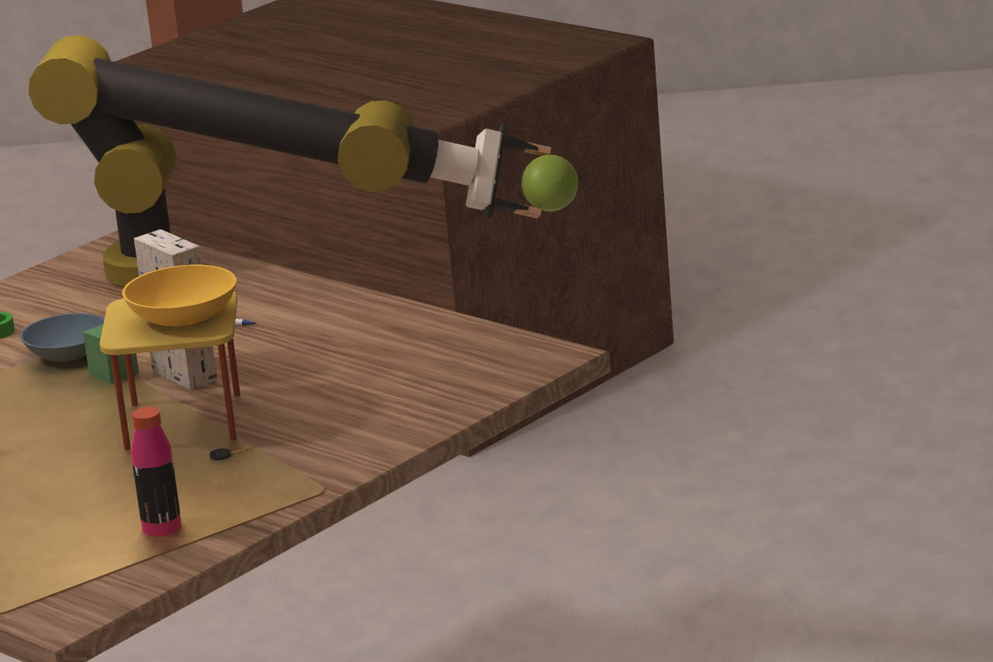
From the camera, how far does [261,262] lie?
12.994ft

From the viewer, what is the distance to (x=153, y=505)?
3215 millimetres

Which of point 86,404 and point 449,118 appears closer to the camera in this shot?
point 86,404

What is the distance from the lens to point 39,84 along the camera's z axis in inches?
150.35

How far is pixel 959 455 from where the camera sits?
4.990 m

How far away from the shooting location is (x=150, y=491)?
3208 millimetres

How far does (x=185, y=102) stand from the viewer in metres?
3.810

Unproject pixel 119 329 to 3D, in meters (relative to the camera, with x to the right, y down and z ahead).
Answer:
(-0.428, -0.002, 3.434)

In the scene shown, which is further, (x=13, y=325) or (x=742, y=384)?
(x=742, y=384)

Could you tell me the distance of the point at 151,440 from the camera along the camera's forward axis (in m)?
3.191

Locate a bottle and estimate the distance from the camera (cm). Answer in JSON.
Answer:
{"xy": [154, 474], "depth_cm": 320.1}

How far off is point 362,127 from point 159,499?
2.363ft

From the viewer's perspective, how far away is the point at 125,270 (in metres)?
3.901

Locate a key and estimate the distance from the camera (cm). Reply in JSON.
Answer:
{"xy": [227, 452], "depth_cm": 340.4}

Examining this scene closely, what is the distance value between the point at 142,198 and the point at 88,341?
0.302 metres

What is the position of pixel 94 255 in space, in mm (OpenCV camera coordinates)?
(-538, -101, 4037)

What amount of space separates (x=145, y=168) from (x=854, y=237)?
237.8 centimetres

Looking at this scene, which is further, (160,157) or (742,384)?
(742,384)

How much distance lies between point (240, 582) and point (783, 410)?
103.2 cm
